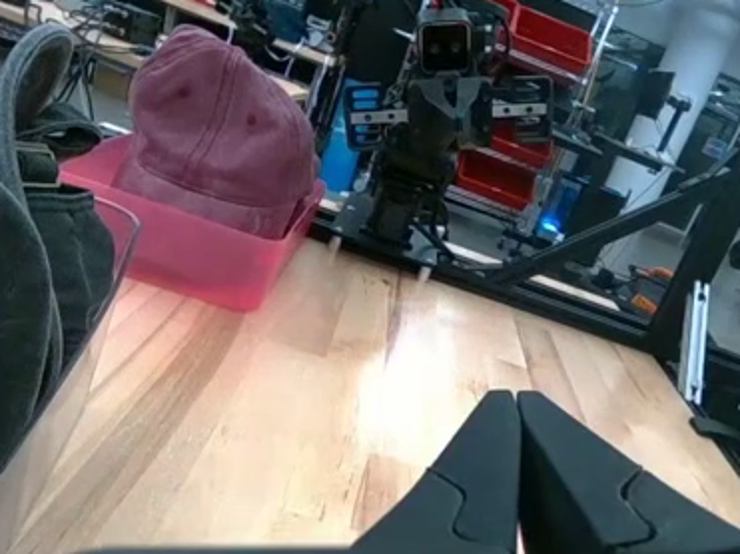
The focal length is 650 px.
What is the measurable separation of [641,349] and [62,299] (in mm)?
689

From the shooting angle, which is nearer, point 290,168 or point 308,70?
point 290,168

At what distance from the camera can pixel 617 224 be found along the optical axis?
739 mm

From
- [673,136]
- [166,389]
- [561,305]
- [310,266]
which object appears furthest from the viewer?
[673,136]

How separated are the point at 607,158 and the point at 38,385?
477.4 cm

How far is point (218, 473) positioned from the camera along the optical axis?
357mm

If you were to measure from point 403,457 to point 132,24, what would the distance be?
2143 millimetres

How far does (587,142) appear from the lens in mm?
4407

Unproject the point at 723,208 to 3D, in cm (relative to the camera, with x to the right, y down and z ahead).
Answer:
(41.1, -8.1, 70.8)

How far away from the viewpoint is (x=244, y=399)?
42.8 centimetres

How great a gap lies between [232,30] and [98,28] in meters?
2.854

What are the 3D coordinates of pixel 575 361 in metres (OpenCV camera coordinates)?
(0.222, 0.092, 0.673)

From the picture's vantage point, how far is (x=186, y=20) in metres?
4.940

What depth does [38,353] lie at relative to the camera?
0.698 ft

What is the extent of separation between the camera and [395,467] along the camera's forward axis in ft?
1.339

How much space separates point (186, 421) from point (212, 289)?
0.530 ft

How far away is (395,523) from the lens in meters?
0.063

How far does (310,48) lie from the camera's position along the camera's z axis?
191.66 inches

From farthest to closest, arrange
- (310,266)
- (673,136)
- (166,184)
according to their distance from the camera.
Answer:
(673,136) > (310,266) > (166,184)

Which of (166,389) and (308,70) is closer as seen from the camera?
(166,389)

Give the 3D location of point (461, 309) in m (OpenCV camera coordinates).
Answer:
(0.103, 0.037, 0.712)

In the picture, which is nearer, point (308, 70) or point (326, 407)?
point (326, 407)

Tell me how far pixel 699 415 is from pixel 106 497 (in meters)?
0.579
